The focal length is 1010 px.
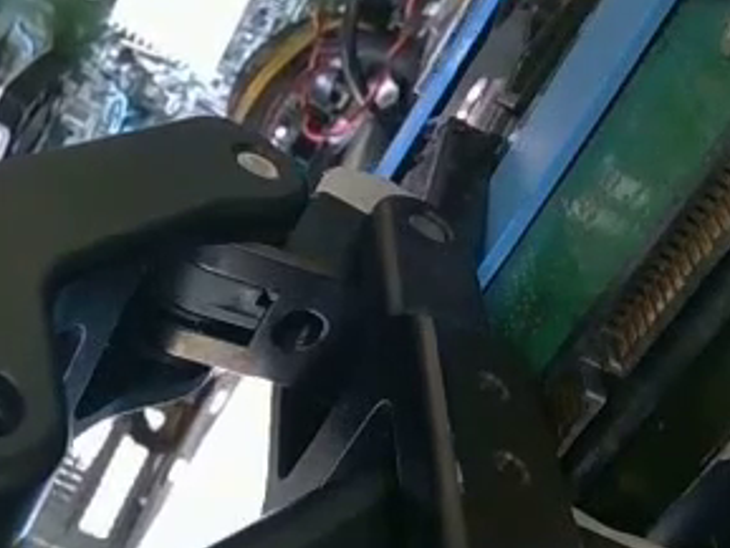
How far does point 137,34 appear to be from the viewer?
417 millimetres

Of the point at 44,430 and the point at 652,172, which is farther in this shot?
the point at 652,172

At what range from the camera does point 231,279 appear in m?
0.107

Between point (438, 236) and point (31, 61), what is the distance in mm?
314

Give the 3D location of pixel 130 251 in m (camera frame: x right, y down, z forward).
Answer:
(-0.021, -0.002, 0.094)

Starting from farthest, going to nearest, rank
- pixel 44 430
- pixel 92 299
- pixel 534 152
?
pixel 534 152 > pixel 92 299 > pixel 44 430

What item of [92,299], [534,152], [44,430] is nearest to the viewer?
[44,430]

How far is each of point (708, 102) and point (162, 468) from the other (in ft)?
1.282

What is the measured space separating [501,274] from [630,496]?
0.110ft

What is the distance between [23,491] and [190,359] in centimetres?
4.2

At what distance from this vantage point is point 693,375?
4.10 inches

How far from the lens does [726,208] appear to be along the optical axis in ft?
0.323

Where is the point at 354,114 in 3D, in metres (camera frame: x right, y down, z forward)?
(-0.003, -0.058, 0.370)

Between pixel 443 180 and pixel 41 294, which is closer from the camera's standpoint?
pixel 41 294

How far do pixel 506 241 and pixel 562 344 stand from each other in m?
0.021

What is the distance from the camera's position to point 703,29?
10.9 cm

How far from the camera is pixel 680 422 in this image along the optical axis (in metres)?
0.107

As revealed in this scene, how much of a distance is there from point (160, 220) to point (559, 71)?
0.064 metres

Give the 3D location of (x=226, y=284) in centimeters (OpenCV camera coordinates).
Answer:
(-1.4, 0.1, 10.7)

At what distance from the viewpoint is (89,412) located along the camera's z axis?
0.104 m

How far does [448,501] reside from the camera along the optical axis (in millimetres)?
77

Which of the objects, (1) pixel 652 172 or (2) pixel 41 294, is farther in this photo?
(1) pixel 652 172

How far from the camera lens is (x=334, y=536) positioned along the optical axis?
0.079m
